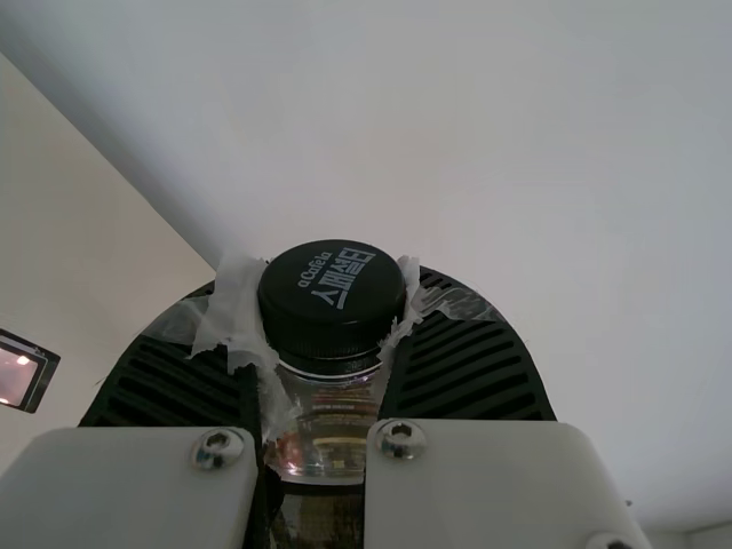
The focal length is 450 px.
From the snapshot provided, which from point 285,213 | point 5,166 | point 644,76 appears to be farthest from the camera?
point 285,213

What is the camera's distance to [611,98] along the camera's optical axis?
0.43 meters

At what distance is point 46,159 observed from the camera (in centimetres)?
39.4

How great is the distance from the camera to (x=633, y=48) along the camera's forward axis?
392mm

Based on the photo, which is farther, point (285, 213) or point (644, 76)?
point (285, 213)

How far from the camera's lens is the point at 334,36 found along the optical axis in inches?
15.27

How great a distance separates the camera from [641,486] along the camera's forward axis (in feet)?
4.07

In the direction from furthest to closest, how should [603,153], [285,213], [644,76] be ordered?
[285,213]
[603,153]
[644,76]

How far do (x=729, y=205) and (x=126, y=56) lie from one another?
0.68m

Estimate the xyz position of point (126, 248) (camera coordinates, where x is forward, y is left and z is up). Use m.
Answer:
(0.474, 0.256, 0.020)

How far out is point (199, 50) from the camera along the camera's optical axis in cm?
40.2

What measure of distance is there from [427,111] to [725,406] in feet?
3.30

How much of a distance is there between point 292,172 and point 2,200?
268 millimetres

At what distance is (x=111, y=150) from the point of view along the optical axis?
49.3 cm

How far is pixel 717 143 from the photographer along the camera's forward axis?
0.47 meters

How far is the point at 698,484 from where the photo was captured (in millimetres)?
1222

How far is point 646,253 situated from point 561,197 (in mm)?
172

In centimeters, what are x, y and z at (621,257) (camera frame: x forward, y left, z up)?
(59.6, -34.4, 1.3)

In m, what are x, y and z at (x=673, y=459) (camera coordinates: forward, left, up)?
(1.146, -0.798, -0.498)

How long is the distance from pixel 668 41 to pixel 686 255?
317mm

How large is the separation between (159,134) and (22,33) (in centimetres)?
13.4

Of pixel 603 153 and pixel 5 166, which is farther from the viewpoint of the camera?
pixel 603 153

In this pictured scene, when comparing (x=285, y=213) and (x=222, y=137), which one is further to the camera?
(x=285, y=213)
